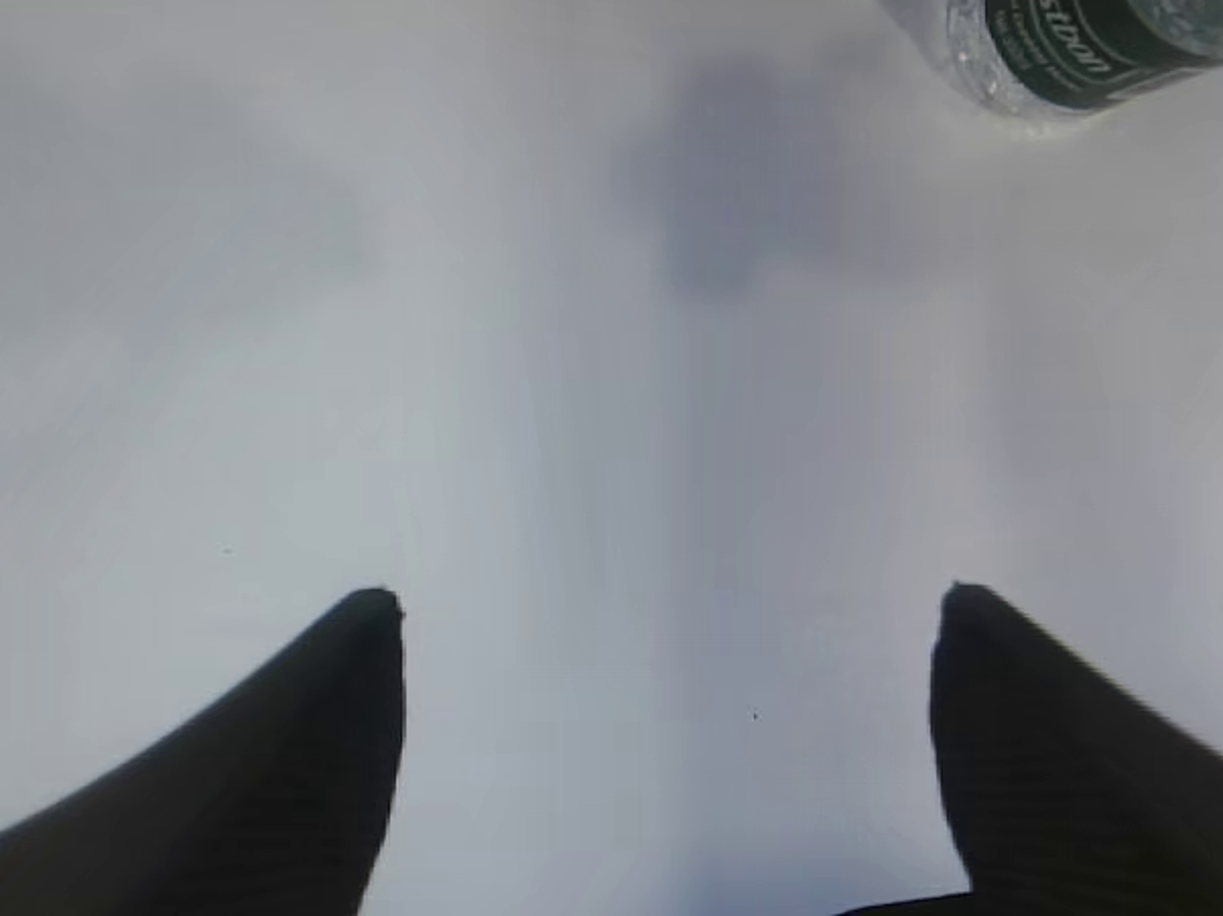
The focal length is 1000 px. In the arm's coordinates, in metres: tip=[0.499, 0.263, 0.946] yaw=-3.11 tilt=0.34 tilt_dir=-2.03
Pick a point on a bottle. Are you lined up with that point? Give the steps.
Bottle: pixel (1108, 23)
Where the gripper would land: (569, 470)
Error right in the image ≈ 0.112 m
Error up in the image ≈ 0.106 m
Image right, in the arm's axes = (cos(yaw), sin(yaw)) = (cos(-3.11), sin(-3.11)) = (-1.000, -0.032)
Image up, in the arm's axes = (-sin(yaw), cos(yaw)) = (0.032, -1.000)
Move = error right · image right + error up · image up = 0.112 · (-1.000, -0.032) + 0.106 · (0.032, -1.000) = (-0.109, -0.110) m
Goal = tip + move = (0.499, 0.263) + (-0.109, -0.110) = (0.390, 0.153) m
Length of the move = √((-0.109)² + (-0.110)²) = 0.155 m
Lined up (within 0.02 m)? 0.155 ≥ 0.02, so no
